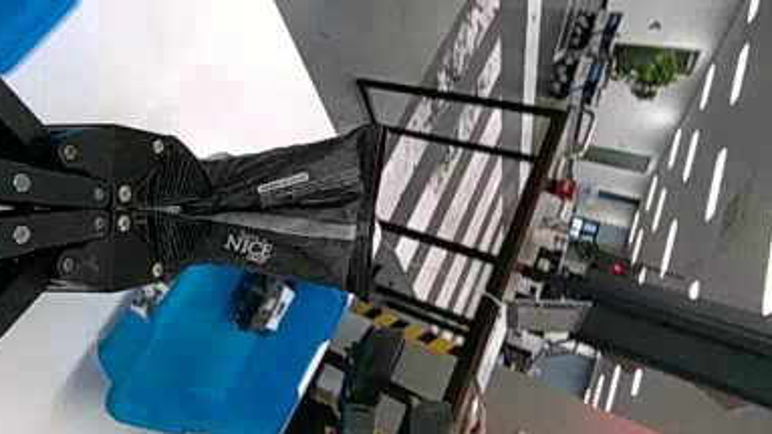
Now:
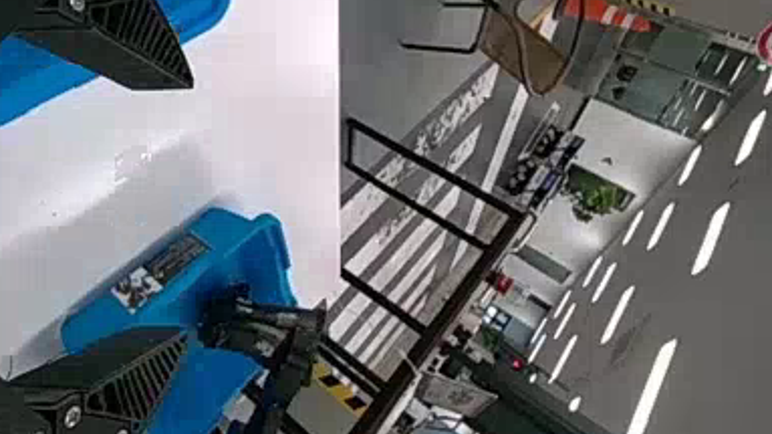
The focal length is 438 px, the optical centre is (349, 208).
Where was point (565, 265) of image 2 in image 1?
[642, 152]
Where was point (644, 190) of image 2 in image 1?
[708, 43]
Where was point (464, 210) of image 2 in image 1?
[513, 132]
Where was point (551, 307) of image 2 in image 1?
[640, 201]
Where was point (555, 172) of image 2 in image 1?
[599, 60]
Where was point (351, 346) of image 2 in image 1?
[442, 300]
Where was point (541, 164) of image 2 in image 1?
[581, 56]
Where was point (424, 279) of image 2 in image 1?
[494, 213]
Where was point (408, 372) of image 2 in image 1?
[491, 305]
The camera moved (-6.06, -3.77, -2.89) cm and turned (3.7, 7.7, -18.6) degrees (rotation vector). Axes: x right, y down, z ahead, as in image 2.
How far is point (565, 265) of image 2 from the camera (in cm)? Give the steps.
Match in image 1: (642, 152)
Lens distortion: small
Without the rotation = (642, 152) rotated by (-3.7, -7.7, 18.6) degrees = (562, 263)
Parallax in x = 562 - 565 = -3 px, too small to triangulate
Estimated depth ~ 843.3 cm
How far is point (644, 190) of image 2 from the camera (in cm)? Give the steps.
Match in image 1: (708, 43)
Lens distortion: small
Without the rotation = (708, 43) rotated by (-3.7, -7.7, 18.6) degrees = (641, 188)
Parallax in x = 641 - 644 = -3 px, too small to triangulate
Estimated depth ~ 808.1 cm
